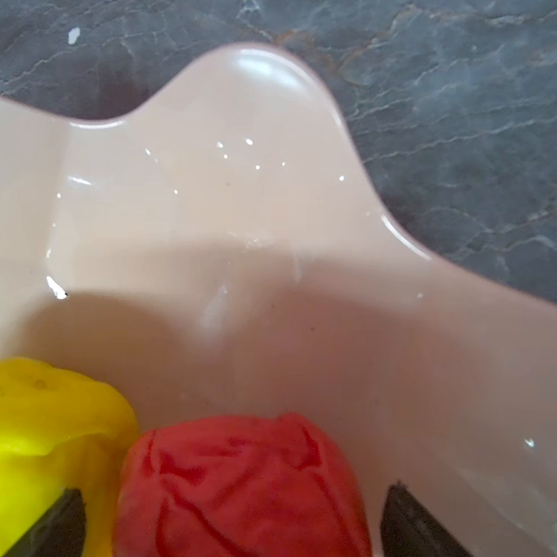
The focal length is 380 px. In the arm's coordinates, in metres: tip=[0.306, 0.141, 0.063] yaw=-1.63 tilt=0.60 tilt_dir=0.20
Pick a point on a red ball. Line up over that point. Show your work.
Red ball: pixel (244, 553)
Spot straight below the gripper: (223, 514)
Gap right in the picture ≈ 0.007 m
Gap up in the picture ≈ 0.001 m
Picture right, in the arm's axes = (cos(yaw), sin(yaw)) = (cos(-1.63), sin(-1.63)) = (-0.059, -0.998)
Picture up, in the arm's axes = (-sin(yaw), cos(yaw)) = (0.998, -0.059)
Move = gap right × picture right + gap up × picture up = 0.007 × (-0.059, -0.998) + 0.001 × (0.998, -0.059) = (0.001, -0.007) m
Target = tip + move = (0.306, 0.141) + (0.001, -0.007) = (0.307, 0.134) m
Length of the move = √(0.001² + (-0.007)²) = 0.007 m
Lined up to begin with (within 0.02 m)? 0.007 < 0.02, so yes
